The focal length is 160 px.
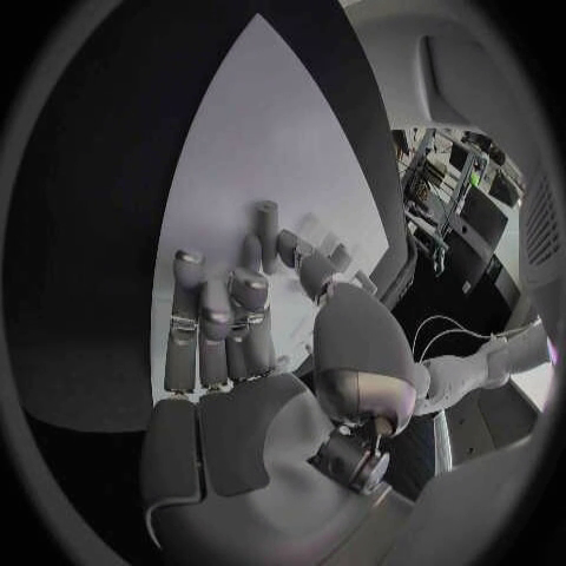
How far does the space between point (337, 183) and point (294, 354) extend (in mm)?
291

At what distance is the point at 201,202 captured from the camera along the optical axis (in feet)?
0.288

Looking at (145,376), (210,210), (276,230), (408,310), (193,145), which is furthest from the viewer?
(408,310)

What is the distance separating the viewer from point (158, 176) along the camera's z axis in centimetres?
6.9

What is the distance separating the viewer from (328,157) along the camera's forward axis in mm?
113

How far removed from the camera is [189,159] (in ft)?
0.232

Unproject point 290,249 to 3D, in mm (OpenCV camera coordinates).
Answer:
(9, -19, 114)

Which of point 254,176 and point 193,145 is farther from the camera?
point 254,176

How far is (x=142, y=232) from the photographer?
0.257 feet

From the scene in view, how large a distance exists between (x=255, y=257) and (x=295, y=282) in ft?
0.241

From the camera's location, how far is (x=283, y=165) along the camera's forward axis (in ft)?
0.332

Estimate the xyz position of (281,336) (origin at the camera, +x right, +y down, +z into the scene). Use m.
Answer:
(0.004, 0.070, 0.246)

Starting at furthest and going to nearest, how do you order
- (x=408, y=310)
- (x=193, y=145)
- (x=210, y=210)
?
(x=408, y=310)
(x=210, y=210)
(x=193, y=145)

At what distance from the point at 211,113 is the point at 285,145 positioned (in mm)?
51

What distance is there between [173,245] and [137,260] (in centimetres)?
3.0

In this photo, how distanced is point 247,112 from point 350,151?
0.328ft

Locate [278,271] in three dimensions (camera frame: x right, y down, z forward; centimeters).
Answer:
(0.0, -0.8, 16.0)

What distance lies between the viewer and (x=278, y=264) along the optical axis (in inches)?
6.06

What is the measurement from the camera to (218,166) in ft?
0.268

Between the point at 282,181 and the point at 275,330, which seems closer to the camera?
the point at 282,181

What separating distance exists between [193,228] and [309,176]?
9.3 centimetres

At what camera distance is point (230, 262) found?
124mm

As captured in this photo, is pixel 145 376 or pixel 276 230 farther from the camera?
pixel 145 376
